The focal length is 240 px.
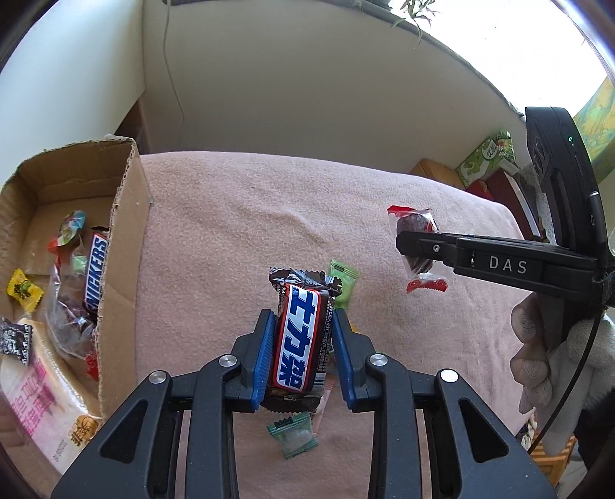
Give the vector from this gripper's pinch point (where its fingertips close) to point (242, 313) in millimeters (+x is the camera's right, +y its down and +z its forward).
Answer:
(-42, 6, 27)

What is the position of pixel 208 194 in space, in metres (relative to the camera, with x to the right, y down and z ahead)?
(-0.080, -0.051, 0.184)

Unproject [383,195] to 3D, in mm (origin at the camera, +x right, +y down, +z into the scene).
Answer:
(89, -66, 246)

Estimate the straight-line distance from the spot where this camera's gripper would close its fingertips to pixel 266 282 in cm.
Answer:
5.1

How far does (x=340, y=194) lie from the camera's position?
8.92 inches

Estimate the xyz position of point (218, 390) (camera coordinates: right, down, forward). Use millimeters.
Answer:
(-27, 43, 62)

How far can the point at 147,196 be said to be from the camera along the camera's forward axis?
0.508 ft

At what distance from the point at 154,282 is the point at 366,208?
203 mm

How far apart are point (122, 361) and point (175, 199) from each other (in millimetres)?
136

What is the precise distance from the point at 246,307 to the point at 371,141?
72.6cm

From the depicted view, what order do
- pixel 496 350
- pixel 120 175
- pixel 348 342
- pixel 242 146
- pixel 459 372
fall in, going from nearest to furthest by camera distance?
pixel 348 342 → pixel 120 175 → pixel 459 372 → pixel 496 350 → pixel 242 146

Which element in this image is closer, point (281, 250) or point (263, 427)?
point (263, 427)

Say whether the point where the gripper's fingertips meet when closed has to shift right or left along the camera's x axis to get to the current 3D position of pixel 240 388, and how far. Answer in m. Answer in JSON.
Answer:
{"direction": "left", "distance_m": 0.021}

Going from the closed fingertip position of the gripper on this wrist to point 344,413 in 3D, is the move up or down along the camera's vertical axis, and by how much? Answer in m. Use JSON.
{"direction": "down", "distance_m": 0.083}

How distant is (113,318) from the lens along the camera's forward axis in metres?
0.09

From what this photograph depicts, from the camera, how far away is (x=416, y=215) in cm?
16.8

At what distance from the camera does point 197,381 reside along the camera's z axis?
2.56 inches

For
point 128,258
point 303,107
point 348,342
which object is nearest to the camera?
point 348,342

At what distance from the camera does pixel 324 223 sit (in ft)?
0.68

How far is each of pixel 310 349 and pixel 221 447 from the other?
0.235 feet

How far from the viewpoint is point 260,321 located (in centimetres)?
10.6

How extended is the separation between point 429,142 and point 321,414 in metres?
0.89

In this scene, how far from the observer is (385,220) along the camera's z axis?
0.756ft

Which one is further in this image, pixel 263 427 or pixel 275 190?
pixel 275 190

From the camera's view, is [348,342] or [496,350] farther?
[496,350]

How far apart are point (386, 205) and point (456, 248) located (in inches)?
5.58

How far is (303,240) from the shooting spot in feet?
0.63
